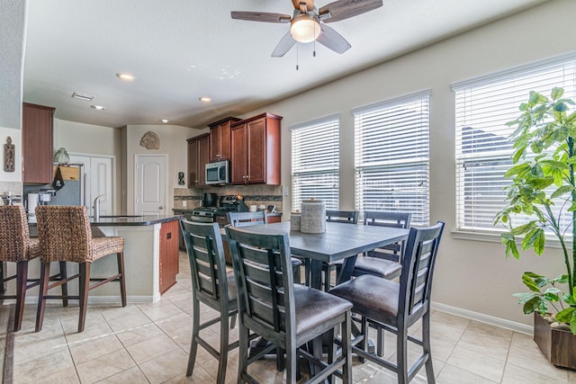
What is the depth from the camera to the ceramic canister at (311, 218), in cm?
185.4
